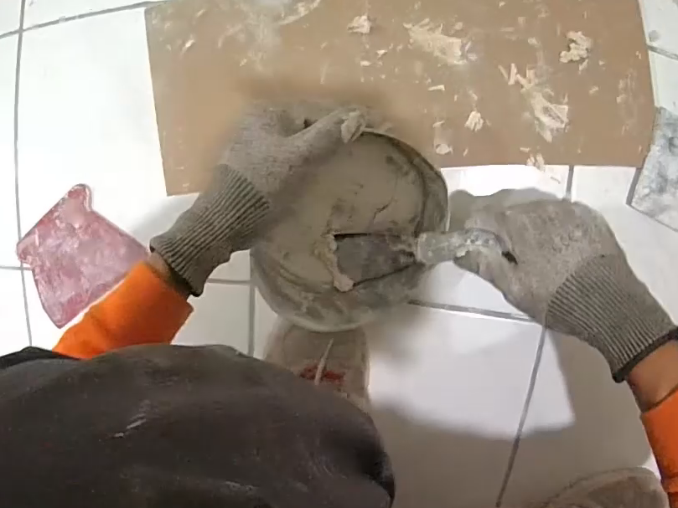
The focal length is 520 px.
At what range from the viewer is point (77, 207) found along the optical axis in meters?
0.52

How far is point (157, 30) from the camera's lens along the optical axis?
471mm

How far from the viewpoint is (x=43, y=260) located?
541mm

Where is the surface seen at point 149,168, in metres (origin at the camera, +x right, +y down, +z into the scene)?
(-0.189, -0.094, 0.500)

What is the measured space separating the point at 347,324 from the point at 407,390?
115 mm

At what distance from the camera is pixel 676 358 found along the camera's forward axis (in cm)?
30.3

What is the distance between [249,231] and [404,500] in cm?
38.0

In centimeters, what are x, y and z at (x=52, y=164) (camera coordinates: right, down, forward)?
(-31.7, -11.7, 51.7)

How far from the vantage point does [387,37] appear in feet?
1.49

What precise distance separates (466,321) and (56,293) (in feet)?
1.52

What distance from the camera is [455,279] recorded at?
1.616ft

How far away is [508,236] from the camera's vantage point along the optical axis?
37.6 centimetres

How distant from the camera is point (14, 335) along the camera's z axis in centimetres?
56.9

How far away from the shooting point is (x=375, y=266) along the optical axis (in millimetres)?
473

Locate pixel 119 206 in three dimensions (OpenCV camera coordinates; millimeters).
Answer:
(-229, -59, 513)

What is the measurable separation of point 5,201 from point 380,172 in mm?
442
